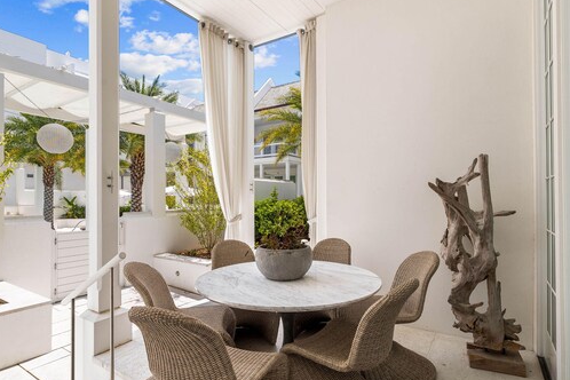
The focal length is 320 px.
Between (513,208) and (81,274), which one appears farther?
(81,274)

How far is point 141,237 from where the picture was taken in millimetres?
5402

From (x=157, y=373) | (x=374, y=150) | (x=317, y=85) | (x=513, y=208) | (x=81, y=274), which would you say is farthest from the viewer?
(x=81, y=274)

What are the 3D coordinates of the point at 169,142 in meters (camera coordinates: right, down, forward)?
(-3.45, -1.42, 9.74)

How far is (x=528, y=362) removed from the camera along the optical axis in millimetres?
2329

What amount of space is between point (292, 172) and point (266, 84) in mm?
4076

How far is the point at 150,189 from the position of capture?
19.1 feet

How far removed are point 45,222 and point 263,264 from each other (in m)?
4.15

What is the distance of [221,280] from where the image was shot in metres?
2.03

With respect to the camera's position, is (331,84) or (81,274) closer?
(331,84)

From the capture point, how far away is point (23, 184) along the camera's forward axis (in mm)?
9486

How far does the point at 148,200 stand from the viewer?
587cm

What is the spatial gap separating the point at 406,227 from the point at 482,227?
33.8 inches

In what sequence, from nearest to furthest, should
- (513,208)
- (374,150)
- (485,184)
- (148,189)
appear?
(485,184) < (513,208) < (374,150) < (148,189)

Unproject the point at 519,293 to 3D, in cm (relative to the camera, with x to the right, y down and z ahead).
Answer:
(189, 84, 257)

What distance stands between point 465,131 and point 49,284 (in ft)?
18.3

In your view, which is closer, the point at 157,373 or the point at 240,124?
the point at 157,373

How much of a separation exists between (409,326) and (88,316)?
285 centimetres

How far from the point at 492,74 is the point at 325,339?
8.29 feet

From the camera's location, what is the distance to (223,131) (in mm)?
4342

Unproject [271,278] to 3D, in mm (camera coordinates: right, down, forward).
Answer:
(-83, 568, 2040)

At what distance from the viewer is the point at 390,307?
4.66ft

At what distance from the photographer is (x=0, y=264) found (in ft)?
13.4
